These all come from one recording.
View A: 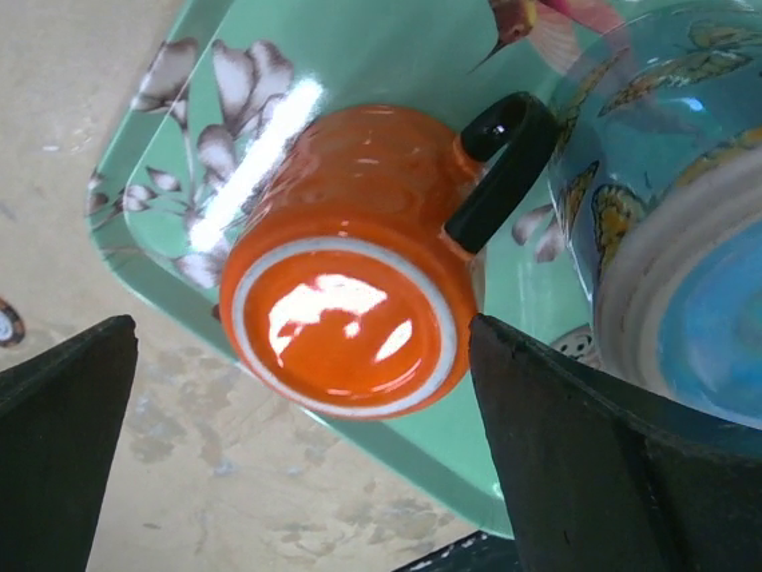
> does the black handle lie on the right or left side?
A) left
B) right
B
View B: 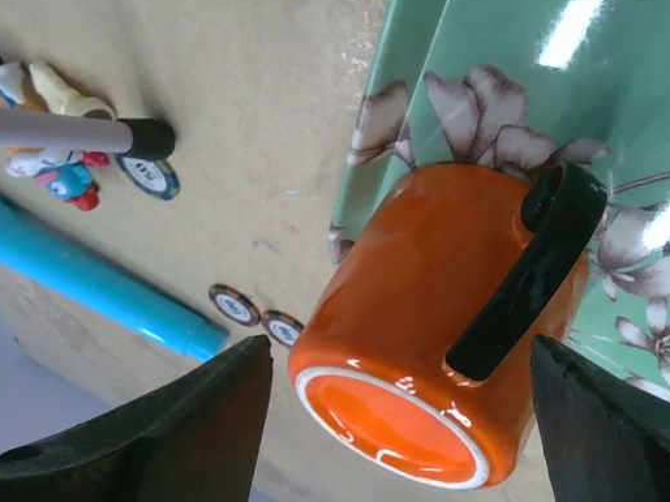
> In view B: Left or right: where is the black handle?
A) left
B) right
B
